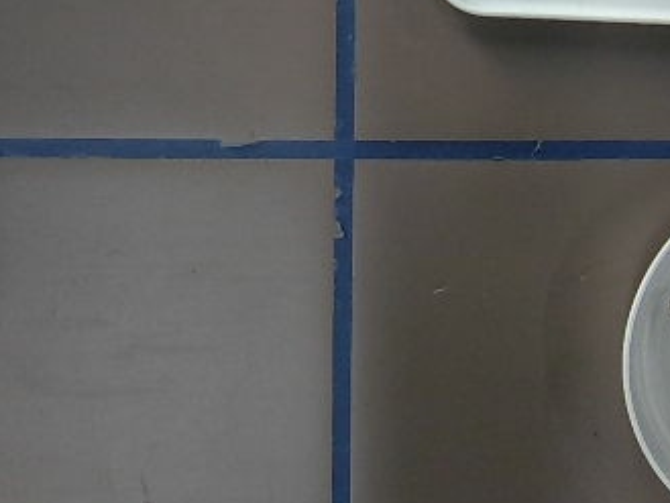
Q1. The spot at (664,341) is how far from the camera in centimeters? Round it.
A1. 49 centimeters

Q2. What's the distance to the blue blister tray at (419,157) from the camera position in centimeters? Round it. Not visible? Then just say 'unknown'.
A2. unknown

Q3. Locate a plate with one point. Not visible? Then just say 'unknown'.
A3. (658,394)

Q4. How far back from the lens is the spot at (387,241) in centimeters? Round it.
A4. 49 centimeters

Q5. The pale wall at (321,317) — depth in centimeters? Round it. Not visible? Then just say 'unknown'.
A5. unknown

